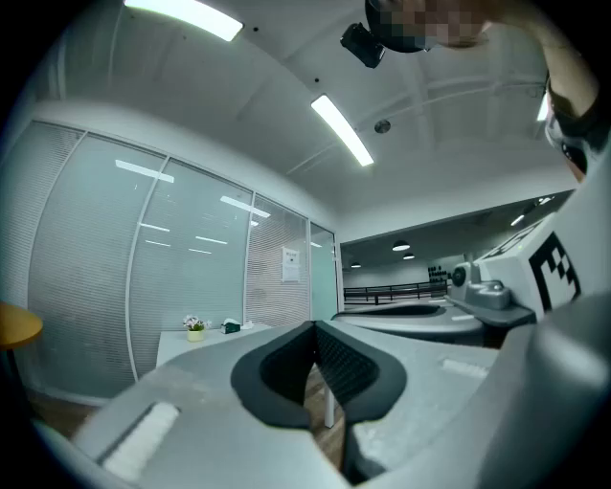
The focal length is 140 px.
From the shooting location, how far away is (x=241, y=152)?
5.627ft

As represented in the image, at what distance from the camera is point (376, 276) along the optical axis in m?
4.45

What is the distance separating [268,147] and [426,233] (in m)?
4.60

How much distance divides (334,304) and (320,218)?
5.617 feet

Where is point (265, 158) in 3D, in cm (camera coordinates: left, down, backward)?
(62.1, -134.5, -202.9)

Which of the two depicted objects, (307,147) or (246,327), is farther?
(307,147)

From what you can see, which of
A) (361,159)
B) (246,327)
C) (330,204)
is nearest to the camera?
(246,327)

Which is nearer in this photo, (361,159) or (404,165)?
(361,159)

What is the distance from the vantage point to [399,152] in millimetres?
2179

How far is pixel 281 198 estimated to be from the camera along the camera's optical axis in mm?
2115

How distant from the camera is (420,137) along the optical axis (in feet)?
5.80

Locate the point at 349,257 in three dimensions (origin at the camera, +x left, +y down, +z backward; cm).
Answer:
(-137.7, 42.4, -443.6)

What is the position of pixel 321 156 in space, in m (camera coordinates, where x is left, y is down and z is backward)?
(-0.278, -1.590, -2.367)

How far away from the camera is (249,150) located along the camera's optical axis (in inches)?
71.35

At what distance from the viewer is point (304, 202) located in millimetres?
2512

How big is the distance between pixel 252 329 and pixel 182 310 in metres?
0.65

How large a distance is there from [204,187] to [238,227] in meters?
0.58

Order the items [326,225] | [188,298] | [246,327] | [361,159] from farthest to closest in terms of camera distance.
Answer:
[326,225] → [361,159] → [246,327] → [188,298]

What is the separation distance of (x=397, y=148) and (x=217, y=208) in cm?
305.2

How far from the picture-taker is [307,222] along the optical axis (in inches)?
96.90

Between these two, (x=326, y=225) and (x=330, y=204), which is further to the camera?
(x=330, y=204)

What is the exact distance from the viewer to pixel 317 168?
277.4cm

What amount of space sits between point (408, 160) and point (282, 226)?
2.84 metres
